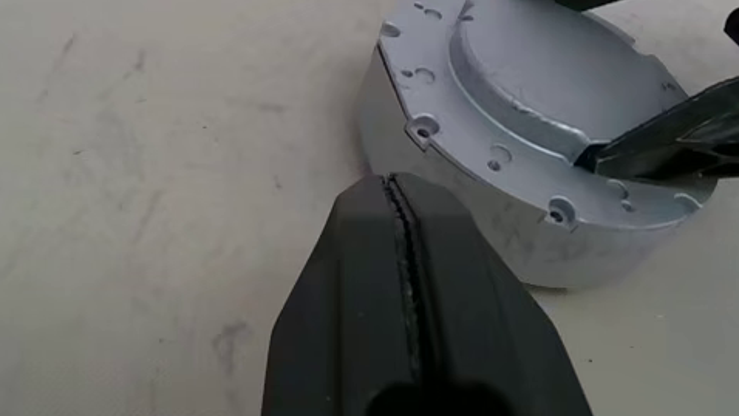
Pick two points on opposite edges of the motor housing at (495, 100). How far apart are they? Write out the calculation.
Actual span ≈ 8.5 cm
Edge pixels: (385, 20), (671, 229)
Span in pixels = √((671 - 385)² + (229 - 20)²) = 354 px
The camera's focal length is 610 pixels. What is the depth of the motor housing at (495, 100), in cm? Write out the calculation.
Depth = focal length · actual span / span in pixels = 610 · 8.5 / 354 = 14.6 cm
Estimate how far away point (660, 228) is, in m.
0.13
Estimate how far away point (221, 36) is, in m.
0.20
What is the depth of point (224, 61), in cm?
19.2
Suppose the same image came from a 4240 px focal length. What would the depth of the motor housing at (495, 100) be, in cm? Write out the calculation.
Depth = focal length · actual span / span in pixels = 4240 · 8.5 / 354 = 101.8 cm
